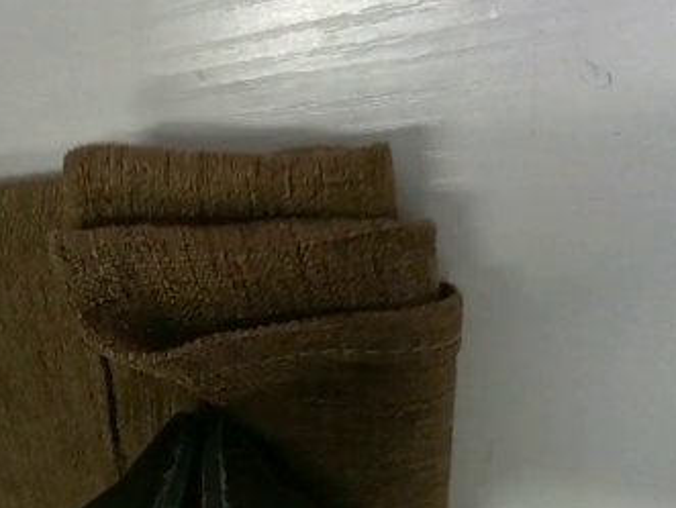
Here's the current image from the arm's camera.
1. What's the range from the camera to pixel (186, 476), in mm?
107
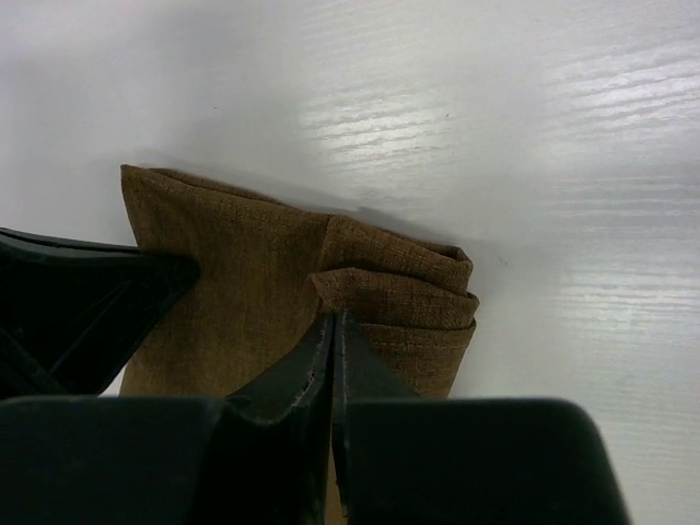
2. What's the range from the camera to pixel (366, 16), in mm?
160
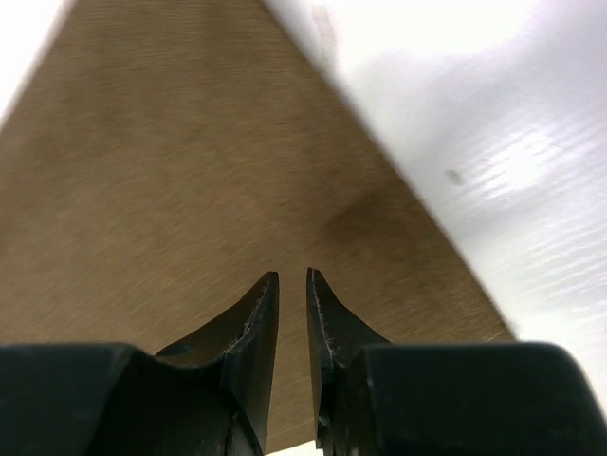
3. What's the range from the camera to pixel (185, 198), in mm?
174
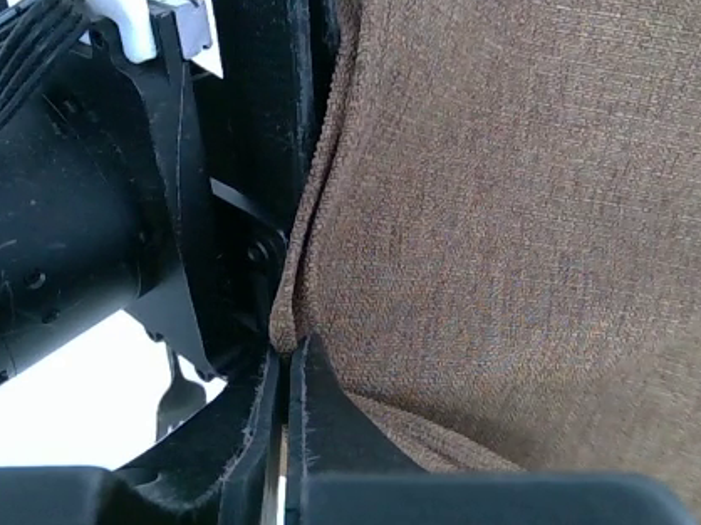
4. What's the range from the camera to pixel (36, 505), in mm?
32
